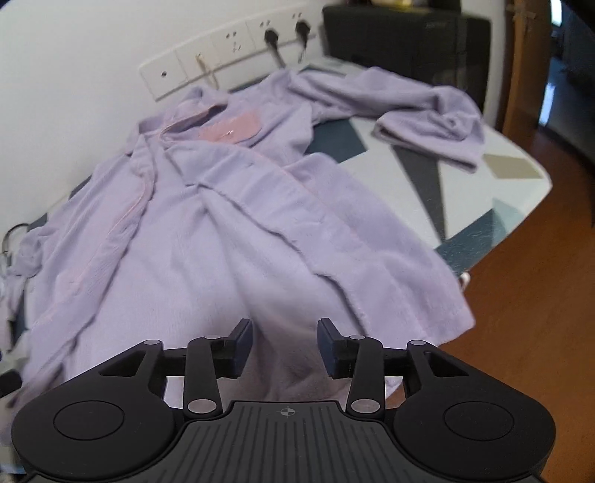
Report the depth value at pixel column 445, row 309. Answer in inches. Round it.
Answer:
7in, roughly.
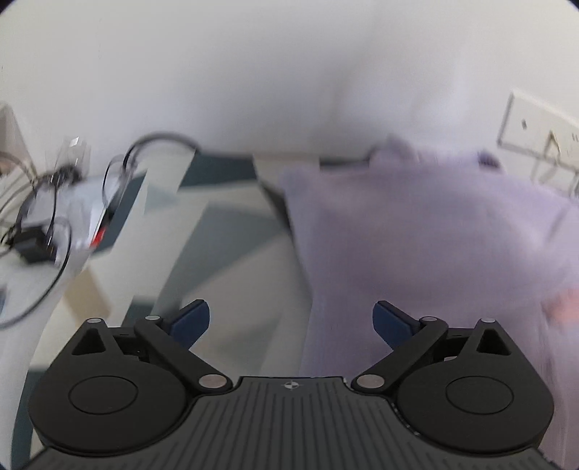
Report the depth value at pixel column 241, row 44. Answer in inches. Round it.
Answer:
10in, roughly.
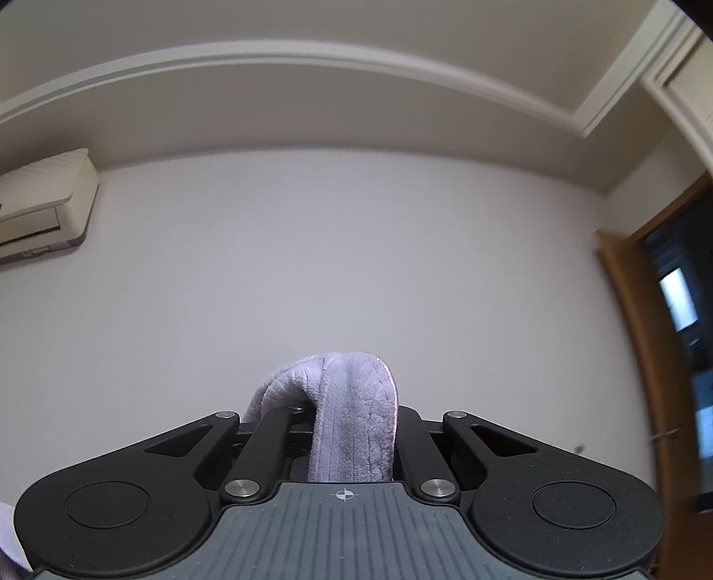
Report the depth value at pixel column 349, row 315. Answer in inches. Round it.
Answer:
36in, roughly.
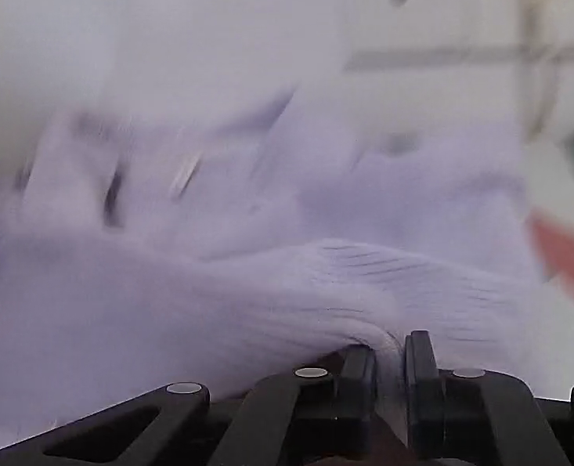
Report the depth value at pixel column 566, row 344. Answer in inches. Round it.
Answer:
9in, roughly.
